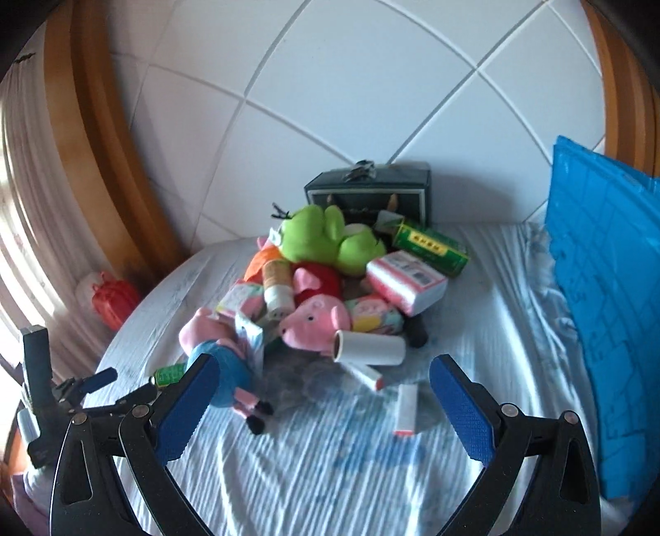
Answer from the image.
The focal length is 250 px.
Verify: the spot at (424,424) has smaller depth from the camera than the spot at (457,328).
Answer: yes
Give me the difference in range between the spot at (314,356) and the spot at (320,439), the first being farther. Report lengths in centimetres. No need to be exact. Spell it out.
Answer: eleven centimetres
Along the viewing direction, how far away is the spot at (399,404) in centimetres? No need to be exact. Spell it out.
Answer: thirty centimetres
